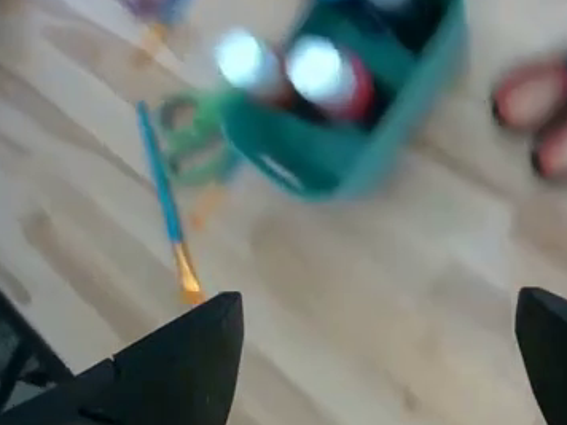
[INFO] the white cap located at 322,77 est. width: 2.6 centimetres.
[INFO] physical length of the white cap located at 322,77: 3.8 centimetres.
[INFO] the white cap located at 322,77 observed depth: 24.6 centimetres.
